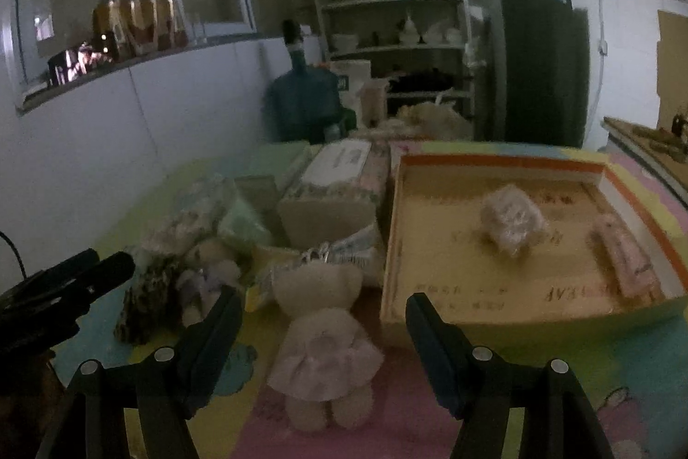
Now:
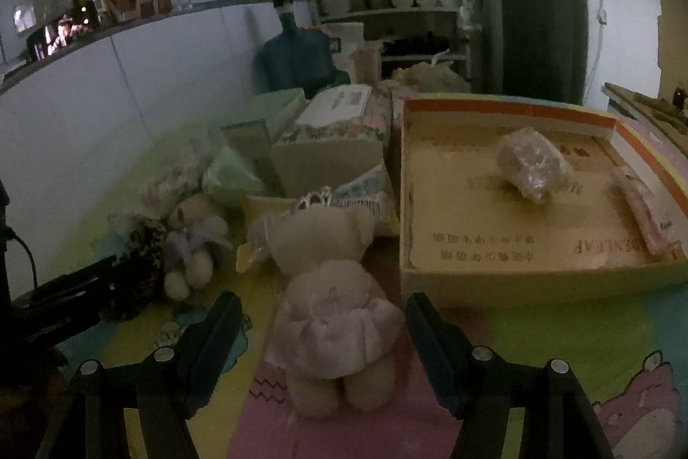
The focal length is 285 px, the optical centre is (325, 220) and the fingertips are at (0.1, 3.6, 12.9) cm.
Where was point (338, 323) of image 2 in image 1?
[328, 358]
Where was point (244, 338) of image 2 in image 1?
[249, 366]
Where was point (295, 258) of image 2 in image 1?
[296, 303]
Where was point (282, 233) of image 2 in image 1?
[285, 282]
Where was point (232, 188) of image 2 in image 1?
[244, 239]
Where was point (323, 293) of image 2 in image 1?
[317, 334]
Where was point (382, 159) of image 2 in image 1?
[374, 218]
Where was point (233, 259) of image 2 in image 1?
[242, 298]
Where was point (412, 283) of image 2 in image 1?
[390, 330]
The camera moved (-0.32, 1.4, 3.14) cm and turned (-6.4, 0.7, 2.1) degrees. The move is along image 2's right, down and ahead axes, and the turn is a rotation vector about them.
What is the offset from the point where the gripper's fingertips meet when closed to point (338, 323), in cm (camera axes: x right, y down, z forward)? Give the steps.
Match in image 1: (328, 358)
Lens distortion: small
With the camera's turn undone = (328, 358) rotated by (6.4, -0.7, -2.1) degrees = (329, 320)
Shift in x = 329 - 338 = -9 px, too small to triangulate
Depth: about 11.4 cm
Right of the camera: about 0.5 cm
Down from the camera: about 4.3 cm
Offset = (right, down, depth) - fingertips = (0.5, 4.3, 11.4) - (0.1, 3.6, 12.9) = (0.4, 0.7, -1.5) cm
Between the fingers? yes
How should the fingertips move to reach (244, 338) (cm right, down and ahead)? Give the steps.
Match in image 1: (249, 366)
Lens distortion: too large to triangulate
Depth: about 15.0 cm
Right of the camera: about -4.7 cm
Down from the camera: about 6.8 cm
Offset = (right, down, depth) - fingertips = (-4.7, 6.8, 15.0) - (0.1, 3.6, 12.9) = (-4.8, 3.2, 2.1) cm
Between the fingers? no
